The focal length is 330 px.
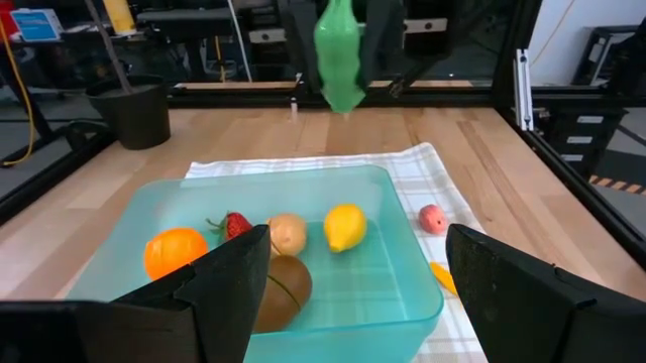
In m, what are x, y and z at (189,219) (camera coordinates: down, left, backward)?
(0.038, 0.150, -0.358)

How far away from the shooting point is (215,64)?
2.38m

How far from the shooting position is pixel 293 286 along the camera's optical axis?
25.5cm

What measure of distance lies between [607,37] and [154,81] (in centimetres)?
363.8

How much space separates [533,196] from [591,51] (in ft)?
11.33

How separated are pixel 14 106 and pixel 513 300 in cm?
420.7

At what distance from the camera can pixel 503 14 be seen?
1.916 feet

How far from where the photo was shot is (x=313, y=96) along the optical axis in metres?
0.69

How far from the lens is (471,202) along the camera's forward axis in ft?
1.35

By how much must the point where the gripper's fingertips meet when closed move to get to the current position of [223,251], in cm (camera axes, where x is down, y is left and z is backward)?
(-0.2, 3.7, 2.4)

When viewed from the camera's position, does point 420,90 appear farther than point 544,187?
Yes

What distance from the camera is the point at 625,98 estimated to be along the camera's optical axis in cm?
62.8

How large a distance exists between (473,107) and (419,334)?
58.0 centimetres

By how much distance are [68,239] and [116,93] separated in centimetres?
27.3

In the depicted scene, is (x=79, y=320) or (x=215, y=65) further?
(x=215, y=65)

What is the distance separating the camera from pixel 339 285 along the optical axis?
304 millimetres

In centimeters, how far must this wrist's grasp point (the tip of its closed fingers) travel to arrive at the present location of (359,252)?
23.5

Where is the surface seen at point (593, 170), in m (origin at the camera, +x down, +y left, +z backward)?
(-0.031, -0.580, -0.703)

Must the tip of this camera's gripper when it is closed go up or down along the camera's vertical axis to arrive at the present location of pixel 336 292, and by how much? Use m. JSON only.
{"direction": "down", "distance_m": 0.079}

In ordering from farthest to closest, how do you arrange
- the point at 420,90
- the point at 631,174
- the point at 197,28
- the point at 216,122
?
the point at 631,174, the point at 197,28, the point at 420,90, the point at 216,122

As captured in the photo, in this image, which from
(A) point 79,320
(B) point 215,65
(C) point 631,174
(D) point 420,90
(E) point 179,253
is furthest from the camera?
(B) point 215,65

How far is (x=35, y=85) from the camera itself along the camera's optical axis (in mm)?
3125

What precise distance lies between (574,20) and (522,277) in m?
3.79

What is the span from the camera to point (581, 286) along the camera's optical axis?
0.07m

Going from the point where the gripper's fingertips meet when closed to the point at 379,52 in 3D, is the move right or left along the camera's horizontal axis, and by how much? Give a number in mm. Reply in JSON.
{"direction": "right", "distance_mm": 31}

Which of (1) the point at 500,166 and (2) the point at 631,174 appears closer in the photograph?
(1) the point at 500,166

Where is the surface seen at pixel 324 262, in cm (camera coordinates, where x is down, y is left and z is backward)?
(7.8, 0.2, -32.8)
